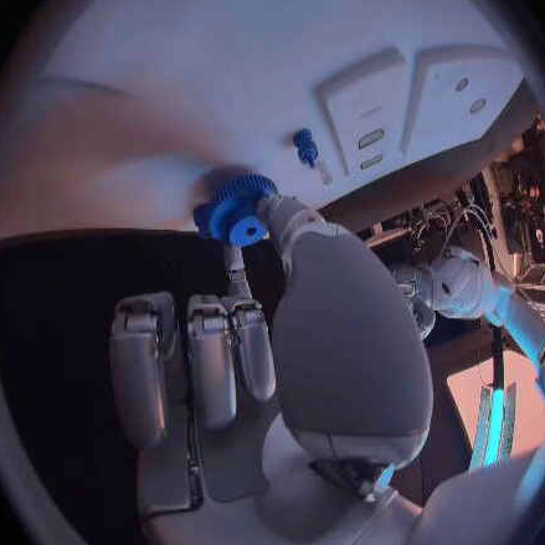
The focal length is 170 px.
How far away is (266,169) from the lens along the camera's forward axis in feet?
0.42

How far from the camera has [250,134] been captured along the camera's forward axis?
9.0cm

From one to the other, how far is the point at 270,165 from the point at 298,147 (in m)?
0.03

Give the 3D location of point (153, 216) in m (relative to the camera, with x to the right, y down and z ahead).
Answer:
(-0.104, -0.040, 0.123)

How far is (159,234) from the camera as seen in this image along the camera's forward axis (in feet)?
0.49

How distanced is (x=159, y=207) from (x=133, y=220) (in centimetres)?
2.7

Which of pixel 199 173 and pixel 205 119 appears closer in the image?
pixel 205 119

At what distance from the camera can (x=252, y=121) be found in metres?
0.08

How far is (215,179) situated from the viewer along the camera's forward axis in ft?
0.39

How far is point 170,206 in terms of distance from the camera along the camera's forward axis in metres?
0.12

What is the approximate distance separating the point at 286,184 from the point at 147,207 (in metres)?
0.13

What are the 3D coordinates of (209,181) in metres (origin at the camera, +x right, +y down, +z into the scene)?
(-0.049, -0.056, 0.117)

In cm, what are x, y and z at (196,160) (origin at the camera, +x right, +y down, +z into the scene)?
(-4.9, -5.8, 9.4)

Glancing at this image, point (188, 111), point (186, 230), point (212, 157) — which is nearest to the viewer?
point (188, 111)

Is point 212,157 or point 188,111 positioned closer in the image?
point 188,111

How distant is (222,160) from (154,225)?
87 millimetres

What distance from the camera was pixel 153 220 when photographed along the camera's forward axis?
0.13m

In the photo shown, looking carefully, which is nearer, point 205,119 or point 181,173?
point 205,119

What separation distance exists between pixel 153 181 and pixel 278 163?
0.09 metres

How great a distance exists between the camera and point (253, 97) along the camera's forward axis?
68 millimetres

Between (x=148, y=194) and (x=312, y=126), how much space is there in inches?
4.77

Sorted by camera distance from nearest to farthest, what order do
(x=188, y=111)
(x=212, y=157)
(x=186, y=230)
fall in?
(x=188, y=111) < (x=212, y=157) < (x=186, y=230)

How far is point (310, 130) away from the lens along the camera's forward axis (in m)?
0.10
